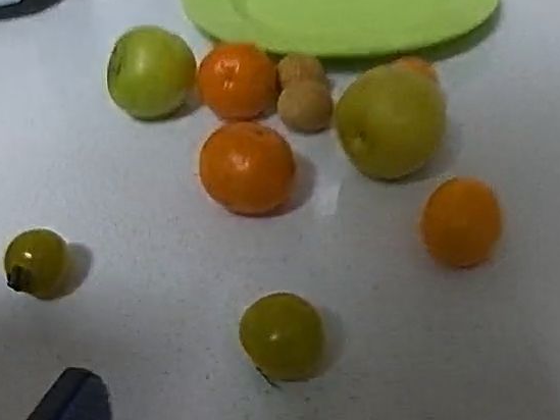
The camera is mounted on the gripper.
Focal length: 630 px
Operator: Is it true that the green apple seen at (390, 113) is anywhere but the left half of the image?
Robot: Yes.
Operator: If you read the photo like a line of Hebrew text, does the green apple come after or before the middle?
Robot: Before.
